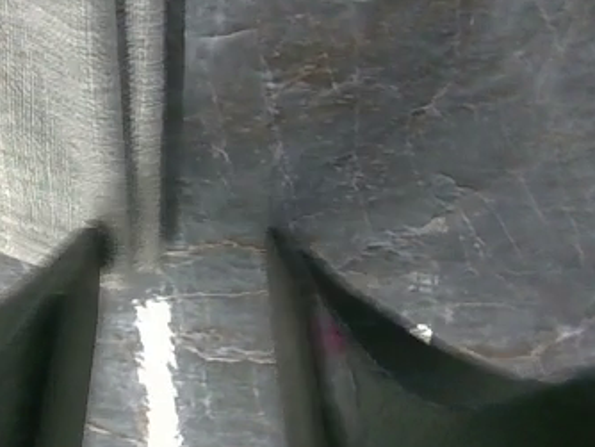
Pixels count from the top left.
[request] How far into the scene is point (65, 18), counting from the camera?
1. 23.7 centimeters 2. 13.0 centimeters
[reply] 2
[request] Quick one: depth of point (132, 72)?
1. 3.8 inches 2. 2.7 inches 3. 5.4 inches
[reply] 3
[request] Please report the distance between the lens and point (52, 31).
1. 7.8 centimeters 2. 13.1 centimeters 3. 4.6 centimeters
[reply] 2
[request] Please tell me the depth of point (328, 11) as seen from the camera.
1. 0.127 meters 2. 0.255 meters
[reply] 1
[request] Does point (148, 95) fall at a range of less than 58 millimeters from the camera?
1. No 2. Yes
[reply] 1
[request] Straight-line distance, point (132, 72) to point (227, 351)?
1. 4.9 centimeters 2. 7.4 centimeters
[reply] 2
